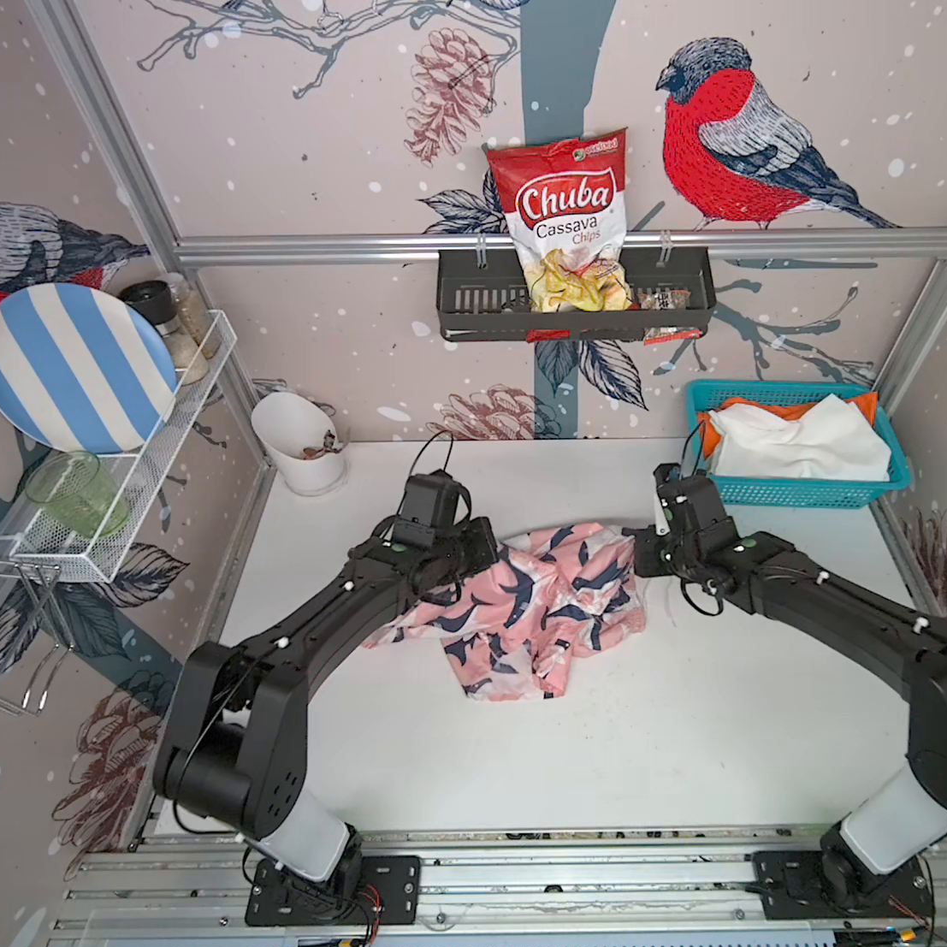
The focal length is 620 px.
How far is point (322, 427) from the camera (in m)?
1.123
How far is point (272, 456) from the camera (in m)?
1.070
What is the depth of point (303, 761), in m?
0.487
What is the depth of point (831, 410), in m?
1.124
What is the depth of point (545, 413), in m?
1.244
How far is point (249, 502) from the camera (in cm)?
121.9
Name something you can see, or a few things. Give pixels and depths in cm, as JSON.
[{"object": "white ceramic cup", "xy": [300, 436], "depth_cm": 109.8}]
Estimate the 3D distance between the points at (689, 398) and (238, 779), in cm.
98.0
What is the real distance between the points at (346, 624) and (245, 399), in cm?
76.9
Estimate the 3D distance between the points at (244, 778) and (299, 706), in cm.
6.0
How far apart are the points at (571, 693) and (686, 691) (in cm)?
18.0
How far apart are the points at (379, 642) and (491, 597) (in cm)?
17.8
